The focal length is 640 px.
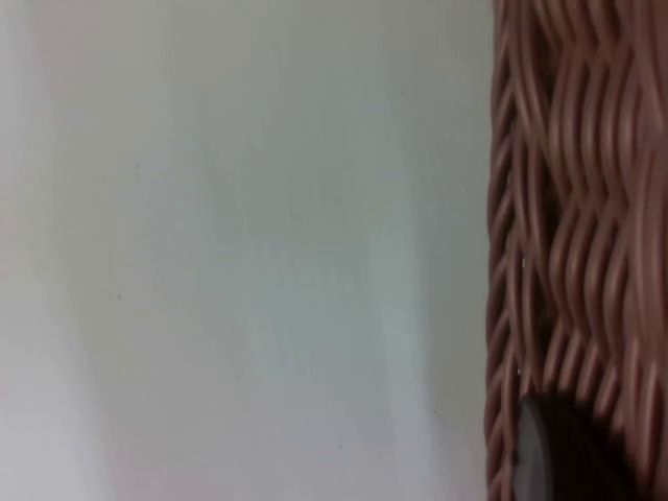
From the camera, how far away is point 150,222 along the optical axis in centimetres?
19.9

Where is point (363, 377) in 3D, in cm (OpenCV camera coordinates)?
(0.9, 4.2, 23.2)

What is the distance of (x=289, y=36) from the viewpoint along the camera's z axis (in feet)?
0.68

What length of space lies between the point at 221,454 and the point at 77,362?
0.06 meters

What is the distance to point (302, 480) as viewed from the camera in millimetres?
228

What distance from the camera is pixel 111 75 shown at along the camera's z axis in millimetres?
191

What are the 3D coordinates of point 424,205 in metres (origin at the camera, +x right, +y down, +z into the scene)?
(0.031, -0.021, 0.232)

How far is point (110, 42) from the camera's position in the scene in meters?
0.19

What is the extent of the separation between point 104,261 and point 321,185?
0.242 feet

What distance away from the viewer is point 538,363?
5.79 inches

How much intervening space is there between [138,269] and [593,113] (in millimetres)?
138

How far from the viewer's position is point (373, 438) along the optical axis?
9.31 inches

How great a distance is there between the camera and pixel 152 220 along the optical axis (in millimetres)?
199

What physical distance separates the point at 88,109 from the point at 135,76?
0.02m

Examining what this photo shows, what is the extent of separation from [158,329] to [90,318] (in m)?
0.02

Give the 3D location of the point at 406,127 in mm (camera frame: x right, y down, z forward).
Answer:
(24, -47, 225)

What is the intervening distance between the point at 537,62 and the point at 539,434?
79mm

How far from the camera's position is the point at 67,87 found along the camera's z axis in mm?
188
